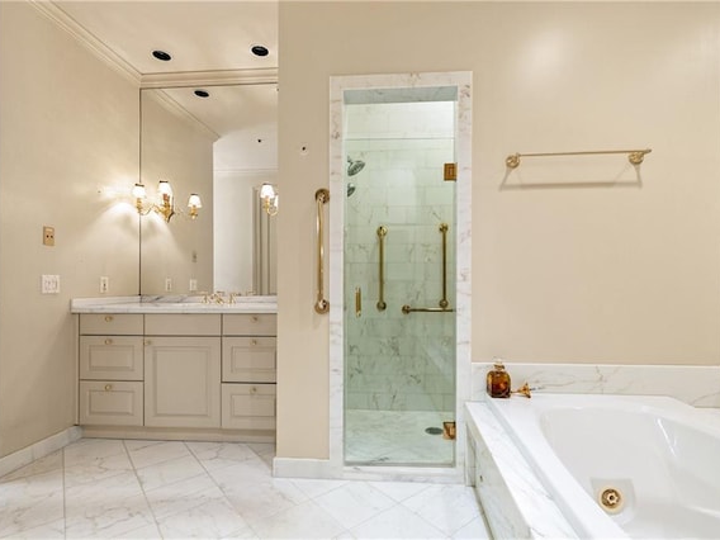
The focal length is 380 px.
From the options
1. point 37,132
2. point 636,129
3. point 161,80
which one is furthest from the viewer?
point 161,80

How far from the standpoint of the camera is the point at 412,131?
2336 millimetres

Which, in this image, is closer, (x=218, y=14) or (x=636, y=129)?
(x=636, y=129)

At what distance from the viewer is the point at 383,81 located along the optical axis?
1.91m

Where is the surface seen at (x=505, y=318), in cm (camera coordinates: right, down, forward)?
(73, 24, 187)

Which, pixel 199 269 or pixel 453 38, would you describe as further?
pixel 199 269

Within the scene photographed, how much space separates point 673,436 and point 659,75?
5.43 ft

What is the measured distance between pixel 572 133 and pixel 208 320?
90.6 inches

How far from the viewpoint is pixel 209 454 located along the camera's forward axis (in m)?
2.24

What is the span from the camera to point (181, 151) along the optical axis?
2.99 m

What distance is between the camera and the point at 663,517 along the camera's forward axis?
1.37m

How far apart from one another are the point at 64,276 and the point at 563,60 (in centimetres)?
306

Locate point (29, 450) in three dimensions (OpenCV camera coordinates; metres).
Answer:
(-1.83, 1.00, 2.14)

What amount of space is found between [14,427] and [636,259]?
332 centimetres

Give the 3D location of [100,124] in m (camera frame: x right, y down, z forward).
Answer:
(-1.77, -0.99, 2.63)

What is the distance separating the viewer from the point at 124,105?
2815mm

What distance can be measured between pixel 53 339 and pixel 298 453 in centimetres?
164

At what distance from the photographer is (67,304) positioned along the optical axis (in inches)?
94.8

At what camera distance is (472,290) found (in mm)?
1888

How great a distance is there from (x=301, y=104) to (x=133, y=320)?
1.70 meters

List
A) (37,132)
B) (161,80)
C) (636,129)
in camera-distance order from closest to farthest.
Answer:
(636,129), (37,132), (161,80)

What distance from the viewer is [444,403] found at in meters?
2.08

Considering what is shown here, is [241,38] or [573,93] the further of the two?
[241,38]
